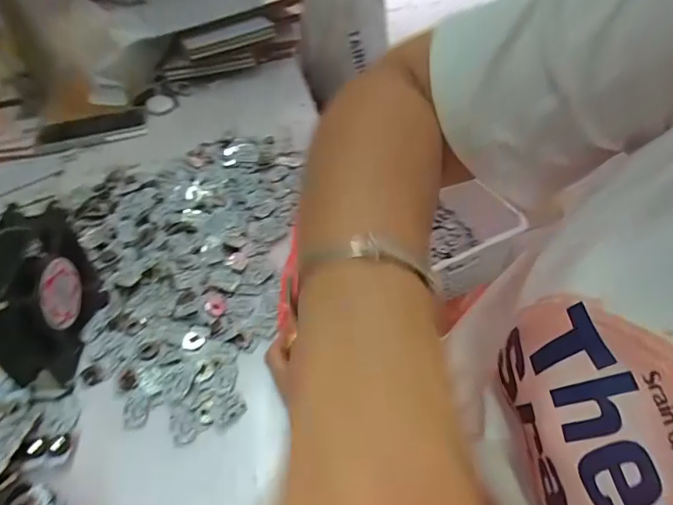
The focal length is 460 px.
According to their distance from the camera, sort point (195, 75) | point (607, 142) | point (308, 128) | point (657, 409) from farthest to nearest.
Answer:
1. point (195, 75)
2. point (308, 128)
3. point (607, 142)
4. point (657, 409)

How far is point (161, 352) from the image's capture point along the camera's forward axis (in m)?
0.387

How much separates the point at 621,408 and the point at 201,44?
2.253ft

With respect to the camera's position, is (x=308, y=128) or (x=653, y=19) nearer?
(x=653, y=19)

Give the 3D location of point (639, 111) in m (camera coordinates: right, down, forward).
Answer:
(0.136, -0.064, 0.223)

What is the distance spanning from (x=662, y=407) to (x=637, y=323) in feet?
0.110

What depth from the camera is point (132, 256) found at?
1.560 feet

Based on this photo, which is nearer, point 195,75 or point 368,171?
point 368,171

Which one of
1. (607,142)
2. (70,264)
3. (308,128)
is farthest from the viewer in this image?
(308,128)

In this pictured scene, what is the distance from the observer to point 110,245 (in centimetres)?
48.1

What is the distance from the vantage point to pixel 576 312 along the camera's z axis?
0.223m

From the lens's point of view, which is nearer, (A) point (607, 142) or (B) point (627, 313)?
(B) point (627, 313)

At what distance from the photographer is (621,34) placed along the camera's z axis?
21.5 centimetres

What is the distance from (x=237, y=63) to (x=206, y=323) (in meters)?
0.504

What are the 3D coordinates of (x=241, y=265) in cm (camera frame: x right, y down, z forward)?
(-9.6, 1.3, 45.8)

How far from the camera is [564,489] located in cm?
21.8

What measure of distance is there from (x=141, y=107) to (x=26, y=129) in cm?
17.3

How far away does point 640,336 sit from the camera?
0.204 meters

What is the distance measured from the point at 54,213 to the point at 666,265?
1.360 ft

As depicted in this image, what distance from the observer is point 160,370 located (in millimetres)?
378

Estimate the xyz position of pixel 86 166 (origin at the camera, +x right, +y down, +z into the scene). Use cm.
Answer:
(-34.9, -12.0, 61.7)

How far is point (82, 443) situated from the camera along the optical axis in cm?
33.9

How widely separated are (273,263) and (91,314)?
0.606ft
